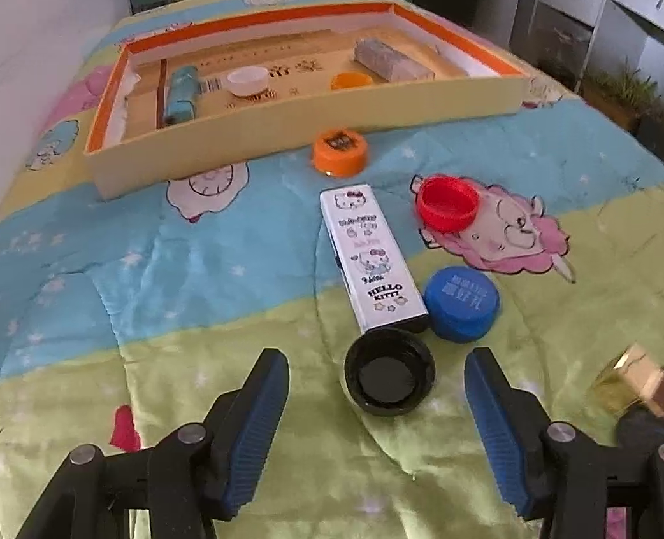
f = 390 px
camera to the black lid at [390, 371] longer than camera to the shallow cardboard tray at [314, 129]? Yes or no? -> No
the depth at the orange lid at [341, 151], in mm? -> 201 millimetres
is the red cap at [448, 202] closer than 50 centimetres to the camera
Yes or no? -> Yes
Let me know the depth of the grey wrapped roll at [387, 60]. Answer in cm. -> 27.0 centimetres
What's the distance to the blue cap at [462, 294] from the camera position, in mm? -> 140 millimetres
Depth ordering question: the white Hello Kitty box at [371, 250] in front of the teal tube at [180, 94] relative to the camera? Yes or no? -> Yes
